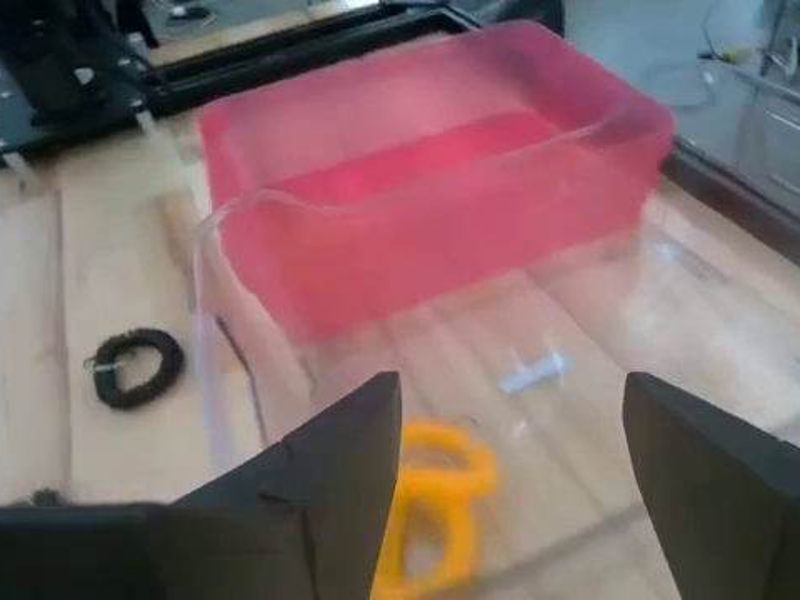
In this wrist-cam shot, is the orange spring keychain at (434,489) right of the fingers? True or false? False
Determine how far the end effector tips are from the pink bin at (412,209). 16.6 centimetres
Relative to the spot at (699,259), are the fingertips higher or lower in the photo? Lower
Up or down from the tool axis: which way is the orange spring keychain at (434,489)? Down
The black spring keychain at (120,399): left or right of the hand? Left
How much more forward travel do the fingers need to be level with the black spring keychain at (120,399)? 14.7 centimetres
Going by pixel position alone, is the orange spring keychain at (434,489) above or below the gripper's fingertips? Below
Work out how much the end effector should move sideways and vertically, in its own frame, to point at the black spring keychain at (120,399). Left: 19.0 centimetres; down: 8.8 centimetres
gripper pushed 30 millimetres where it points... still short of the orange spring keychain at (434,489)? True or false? True
